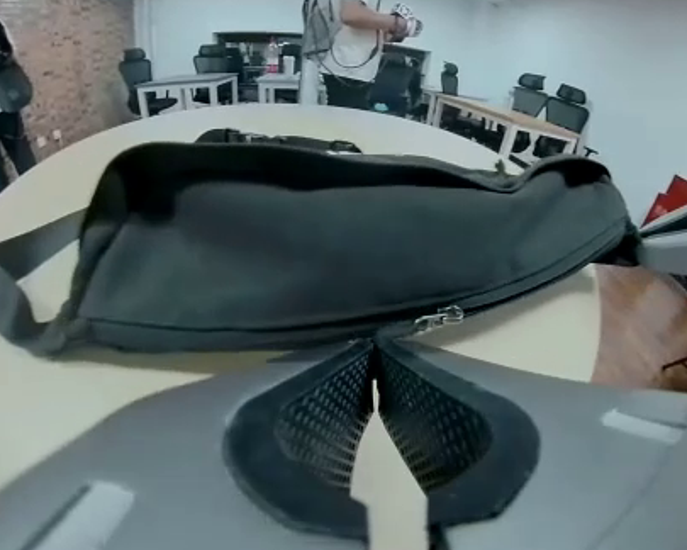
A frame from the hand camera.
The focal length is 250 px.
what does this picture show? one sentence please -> a dark fabric bag with a zipper lies on a pale round table in front of a gripper, with desks, chairs and people in the room behind it.
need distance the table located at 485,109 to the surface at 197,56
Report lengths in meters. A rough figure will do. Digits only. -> 3.9
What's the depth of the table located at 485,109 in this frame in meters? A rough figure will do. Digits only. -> 1.5
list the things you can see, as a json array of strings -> ["dark fabric bag", "zipper", "strap", "pale round table", "gripper fingers", "desks", "office chairs", "people", "brick wall", "bottle"]
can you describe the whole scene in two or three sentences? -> a gripper with dark, textured fingers is right in front of a dark zippered bag lying on a pale tabletop. behind it is an office-like room with white-legged desks and black chairs, and a person in a light top standing near the middle. there's a brick wall on the left, with part of another person in dark clothes at the edge.
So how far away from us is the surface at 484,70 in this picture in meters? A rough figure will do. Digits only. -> 2.9
